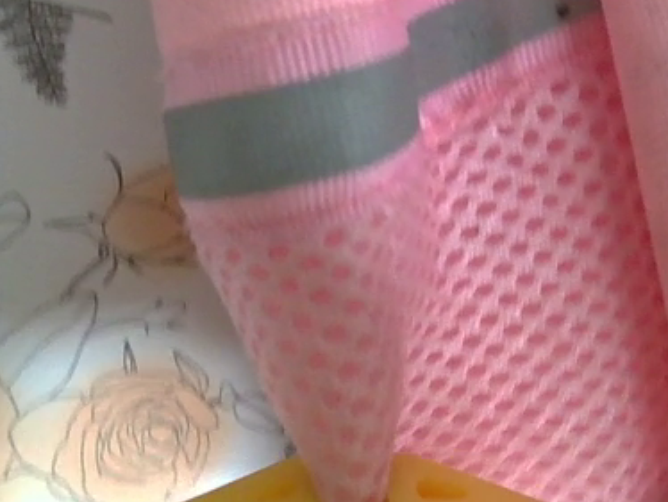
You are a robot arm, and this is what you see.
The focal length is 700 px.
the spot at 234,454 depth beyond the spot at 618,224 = 4 cm
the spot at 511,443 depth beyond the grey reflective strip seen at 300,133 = 3 cm
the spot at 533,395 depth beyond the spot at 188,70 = 3 cm
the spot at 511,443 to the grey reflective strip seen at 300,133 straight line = 6 cm
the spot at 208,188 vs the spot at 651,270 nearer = the spot at 208,188
